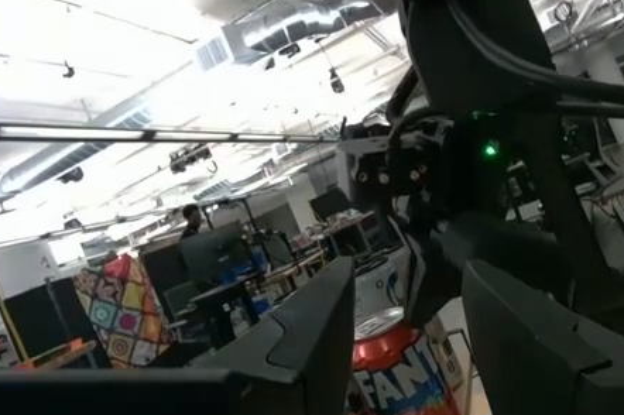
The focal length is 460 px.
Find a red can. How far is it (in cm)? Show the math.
Pixel: (397, 371)
Edges: (367, 405), (440, 371)
Size in pixels = sqrt((440 - 367)**2 + (405 - 371)**2) = 81 px
Real size ~ 5.9 cm
Depth = focal length * real size / size in pixels = 460 * 5.9 / 81 = 33.5 cm
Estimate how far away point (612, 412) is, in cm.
5.2
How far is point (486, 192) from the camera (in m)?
0.283
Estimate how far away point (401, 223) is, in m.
0.303
